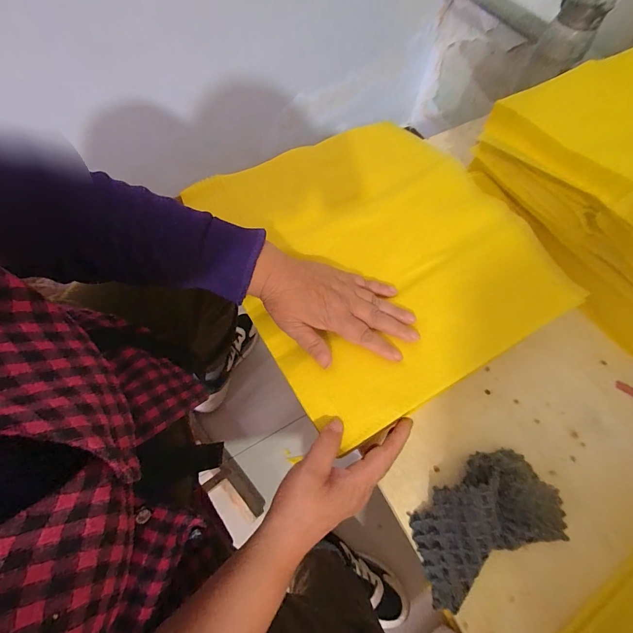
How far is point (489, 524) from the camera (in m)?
0.28
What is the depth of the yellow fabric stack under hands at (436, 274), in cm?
37.9
